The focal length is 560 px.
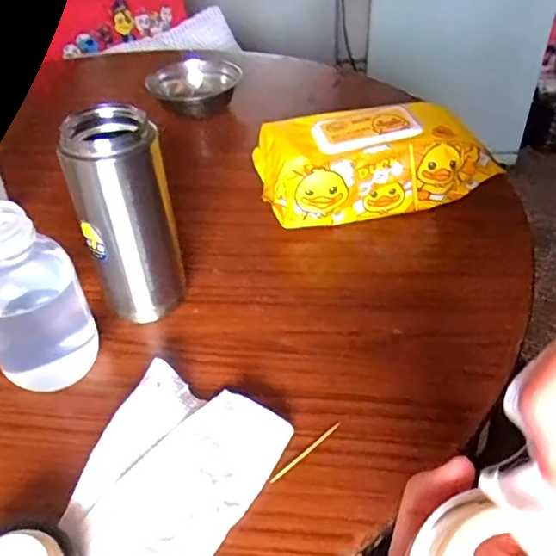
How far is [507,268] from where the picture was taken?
47.4cm

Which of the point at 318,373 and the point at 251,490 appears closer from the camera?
the point at 251,490

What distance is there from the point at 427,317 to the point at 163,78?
0.48m

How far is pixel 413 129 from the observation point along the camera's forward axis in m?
0.51

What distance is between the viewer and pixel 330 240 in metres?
0.52

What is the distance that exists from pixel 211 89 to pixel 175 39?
14.87 inches

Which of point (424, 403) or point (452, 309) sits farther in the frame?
point (452, 309)

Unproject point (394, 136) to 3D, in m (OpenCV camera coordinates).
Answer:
(0.105, -0.127, 0.505)

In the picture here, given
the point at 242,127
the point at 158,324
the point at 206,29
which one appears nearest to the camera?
the point at 158,324

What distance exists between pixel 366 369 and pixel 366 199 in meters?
0.18

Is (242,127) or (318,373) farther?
(242,127)

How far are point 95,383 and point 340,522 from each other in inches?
7.78

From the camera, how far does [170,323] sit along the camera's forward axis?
44.3 centimetres

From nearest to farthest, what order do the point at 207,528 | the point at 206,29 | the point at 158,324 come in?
1. the point at 207,528
2. the point at 158,324
3. the point at 206,29

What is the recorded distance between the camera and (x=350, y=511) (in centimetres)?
32.4

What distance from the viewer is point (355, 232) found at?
1.727ft

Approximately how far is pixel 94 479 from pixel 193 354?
116mm

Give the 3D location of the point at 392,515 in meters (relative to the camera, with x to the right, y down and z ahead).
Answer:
(0.066, 0.136, 0.321)

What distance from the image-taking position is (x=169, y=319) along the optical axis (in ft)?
1.46

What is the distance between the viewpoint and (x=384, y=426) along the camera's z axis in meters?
0.36

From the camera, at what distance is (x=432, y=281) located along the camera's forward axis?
0.47 metres

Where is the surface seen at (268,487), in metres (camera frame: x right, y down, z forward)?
(-0.005, 0.126, 0.337)

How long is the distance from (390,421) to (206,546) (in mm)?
139
